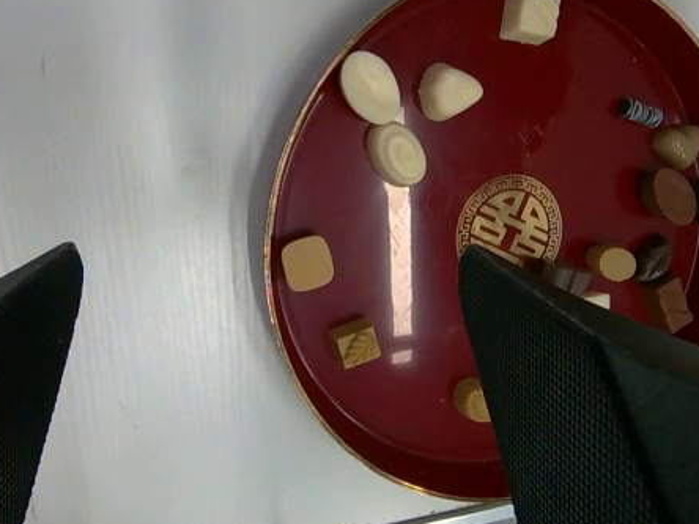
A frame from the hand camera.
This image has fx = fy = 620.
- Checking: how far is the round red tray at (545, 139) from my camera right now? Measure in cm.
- 35.5 cm, roughly.
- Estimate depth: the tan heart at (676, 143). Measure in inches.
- About 14.4 in.
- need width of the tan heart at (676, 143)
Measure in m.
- Maybe 0.028 m.
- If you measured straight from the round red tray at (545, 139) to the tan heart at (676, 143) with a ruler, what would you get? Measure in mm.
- The distance is about 84 mm.
